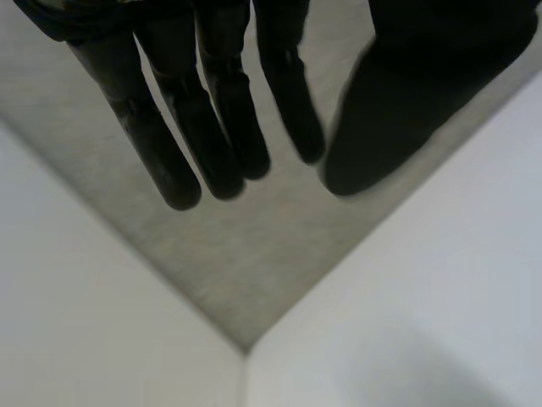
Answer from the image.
Q1. Tell me how far into the scene the surface at [402, 197] sits, measured from the camera. (Unit: cm)
A1. The surface at [402, 197] sits about 63.3 cm away.

Q2. camera to the surface at [45, 130] distance pls
(Unit: cm)
A2. 60.4 cm from the camera.

Q3. Distance from the surface at [506, 181] to the surface at [254, 101], in cm?
A3. Estimated: 41.3 cm.

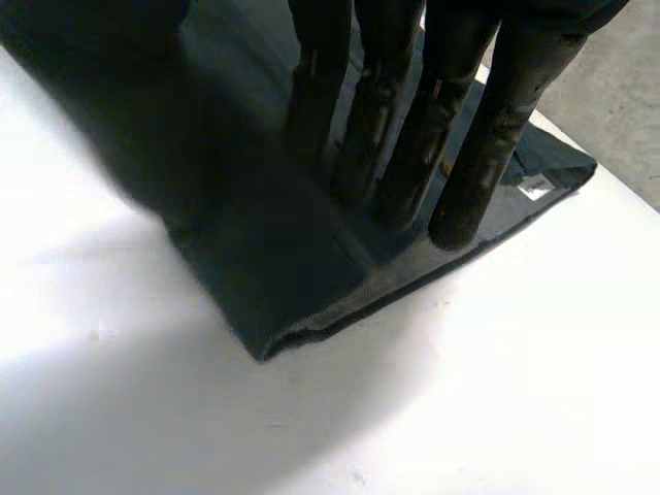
Q4. Tell me how far into the scene the surface at [581, 197] sits, measured from the camera. (Unit: cm)
A4. The surface at [581, 197] sits about 37.9 cm away.

Q5. camera to the surface at [206, 299] distance pls
(Unit: cm)
A5. 11.6 cm from the camera.

Q6. Distance from the surface at [581, 197] to the surface at [632, 187], in cm?
A6. Estimated: 23.2 cm.

